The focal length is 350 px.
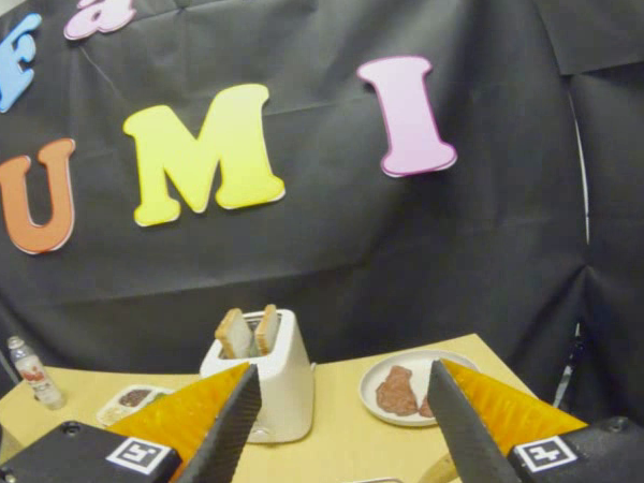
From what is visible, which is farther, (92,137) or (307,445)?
(92,137)

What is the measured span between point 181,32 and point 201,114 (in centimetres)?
26.9

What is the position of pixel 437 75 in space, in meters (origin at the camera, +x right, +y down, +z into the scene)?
(0.263, -0.436, 0.681)

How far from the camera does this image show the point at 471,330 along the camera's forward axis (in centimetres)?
77.7

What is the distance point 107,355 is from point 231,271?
461 mm

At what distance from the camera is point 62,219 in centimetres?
68.2

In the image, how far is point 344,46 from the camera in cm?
67.9

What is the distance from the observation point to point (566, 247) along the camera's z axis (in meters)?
0.743

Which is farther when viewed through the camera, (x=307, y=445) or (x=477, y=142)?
(x=477, y=142)

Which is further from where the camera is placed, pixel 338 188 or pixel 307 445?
pixel 338 188

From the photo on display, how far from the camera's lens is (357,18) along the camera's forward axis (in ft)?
2.173

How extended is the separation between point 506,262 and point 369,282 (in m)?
0.344

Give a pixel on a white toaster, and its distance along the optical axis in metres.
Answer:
[282, 371], 0.420 metres

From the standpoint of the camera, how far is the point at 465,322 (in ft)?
2.535

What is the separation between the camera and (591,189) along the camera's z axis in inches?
26.80

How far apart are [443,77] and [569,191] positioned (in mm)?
464

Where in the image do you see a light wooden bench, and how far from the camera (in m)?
(315, 474), 0.359 m

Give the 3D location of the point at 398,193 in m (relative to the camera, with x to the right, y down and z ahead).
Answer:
(0.164, -0.116, 0.719)

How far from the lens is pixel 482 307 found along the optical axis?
0.768 meters
